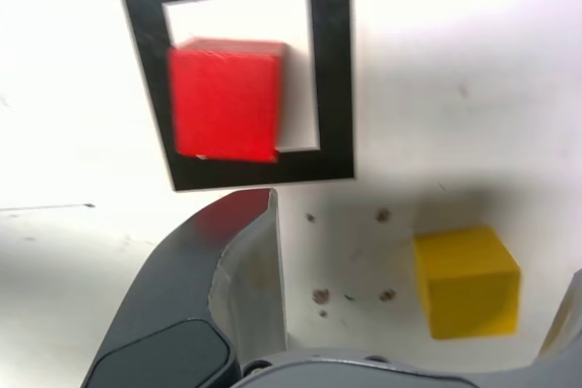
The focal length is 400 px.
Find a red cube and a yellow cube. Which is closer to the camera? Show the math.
Red cube: pixel (227, 81), depth ~ 14.4 cm
Yellow cube: pixel (468, 274), depth ~ 18.1 cm
Compare the depths: 14.4 < 18.1
Closer: red cube
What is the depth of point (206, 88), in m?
0.146
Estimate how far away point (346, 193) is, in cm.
20.8
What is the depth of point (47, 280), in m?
0.262
